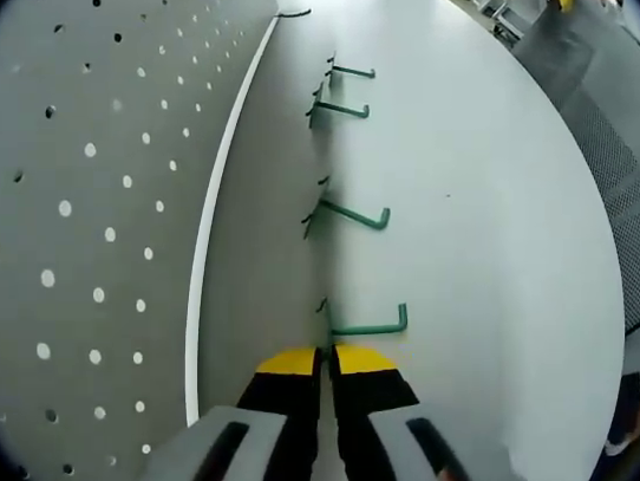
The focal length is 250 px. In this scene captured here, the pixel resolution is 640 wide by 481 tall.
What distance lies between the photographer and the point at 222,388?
122mm

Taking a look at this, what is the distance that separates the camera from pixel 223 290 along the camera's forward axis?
14.3cm

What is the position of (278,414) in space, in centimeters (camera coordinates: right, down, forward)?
(-1.2, 4.9, 5.7)

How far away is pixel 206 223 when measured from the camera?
0.513ft

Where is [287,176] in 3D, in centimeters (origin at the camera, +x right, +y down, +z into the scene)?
(-2.2, -4.3, 16.4)

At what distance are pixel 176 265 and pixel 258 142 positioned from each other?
4.37 inches

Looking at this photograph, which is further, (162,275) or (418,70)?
(418,70)

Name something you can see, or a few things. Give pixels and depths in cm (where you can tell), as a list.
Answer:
- grey mesh chair (614, 179)
- white table (474, 214): 13.7 cm
- white pegboard (84, 179)

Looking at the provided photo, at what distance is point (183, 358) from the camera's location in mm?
120

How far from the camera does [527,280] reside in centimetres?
11.7

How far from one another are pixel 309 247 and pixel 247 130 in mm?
117

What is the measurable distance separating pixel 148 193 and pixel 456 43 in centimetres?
36.7

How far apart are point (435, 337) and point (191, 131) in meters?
0.191

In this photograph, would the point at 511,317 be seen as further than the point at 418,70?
No

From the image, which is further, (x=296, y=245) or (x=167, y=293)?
(x=296, y=245)

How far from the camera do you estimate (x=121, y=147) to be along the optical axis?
79mm

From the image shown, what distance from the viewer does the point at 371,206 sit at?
0.488 ft

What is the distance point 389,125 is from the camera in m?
0.169
